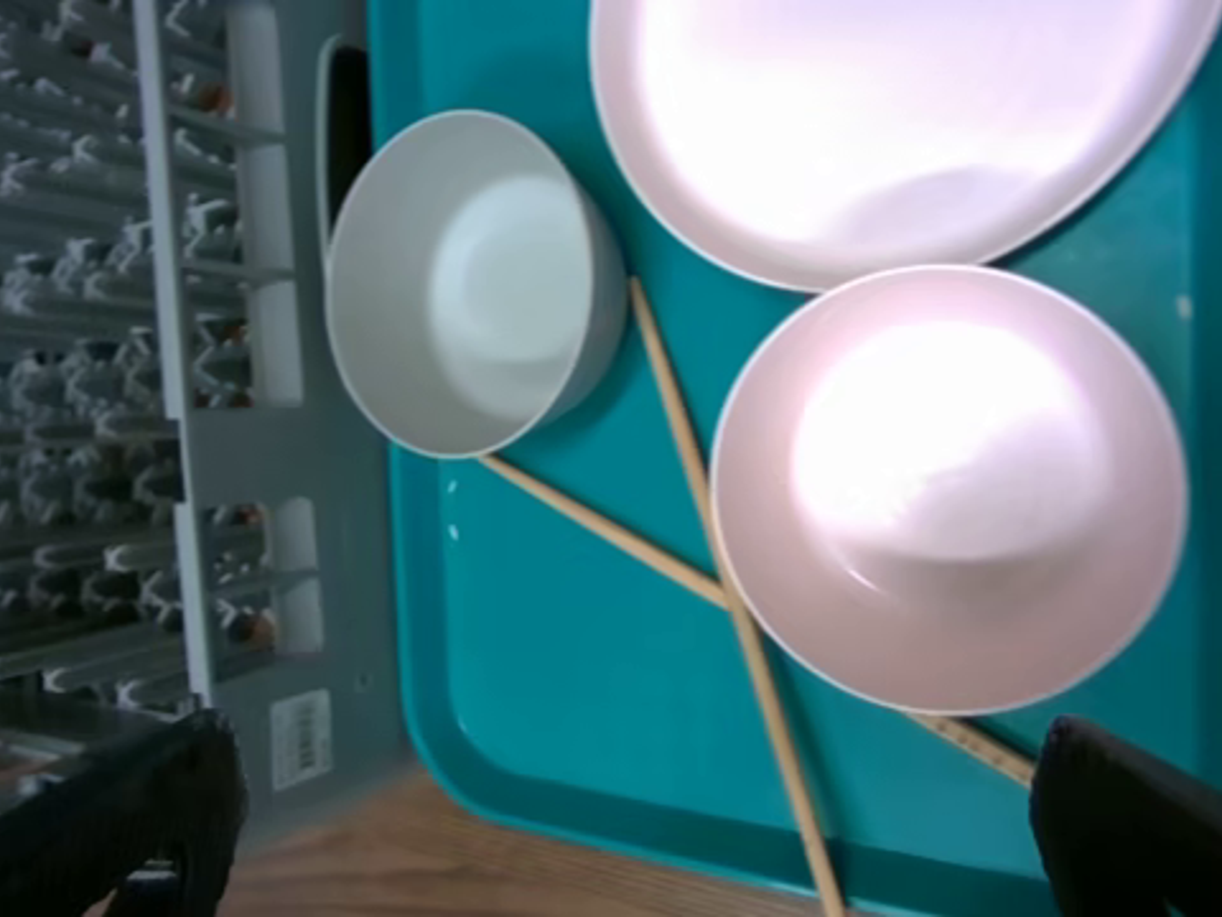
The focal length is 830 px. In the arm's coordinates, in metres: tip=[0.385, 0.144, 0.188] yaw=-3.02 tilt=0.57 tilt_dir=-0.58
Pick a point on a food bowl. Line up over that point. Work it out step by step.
Food bowl: pixel (950, 487)
Spot straight below the gripper: (899, 527)
Offset right in the image ~ 0.015 m
Offset up in the image ~ 0.013 m
Image right, in the arm's axes = (cos(yaw), sin(yaw)) = (cos(-3.02), sin(-3.02)) = (-0.993, -0.121)
Image up, in the arm's axes = (-sin(yaw), cos(yaw)) = (0.121, -0.993)
Move = offset right * image right + offset up * image up = 0.015 * (-0.993, -0.121) + 0.013 * (0.121, -0.993) = (-0.013, -0.015) m
Goal = tip + move = (0.385, 0.144) + (-0.013, -0.015) = (0.372, 0.129) m
Length of the move = sqrt((-0.013)**2 + (-0.015)**2) = 0.01985 m
Lined up before moving (within 0.02 m)? 0.01985 < 0.02, so yes
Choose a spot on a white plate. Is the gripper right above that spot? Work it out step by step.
White plate: pixel (854, 138)
Spot straight below the gripper: (899, 527)
Offset right in the image ~ -0.017 m
Offset up in the image ~ 0.124 m
Image right, in the arm's axes = (cos(yaw), sin(yaw)) = (cos(-3.02), sin(-3.02)) = (-0.993, -0.121)
Image up, in the arm's axes = (-sin(yaw), cos(yaw)) = (0.121, -0.993)
Move = offset right * image right + offset up * image up = -0.017 * (-0.993, -0.121) + 0.124 * (0.121, -0.993) = (0.032, -0.121) m
Goal = tip + move = (0.385, 0.144) + (0.032, -0.121) = (0.417, 0.023) m
Length of the move = sqrt(0.032**2 + (-0.121)**2) = 0.125 m
Lined up (within 0.02 m)? 0.125 >= 0.02, so no
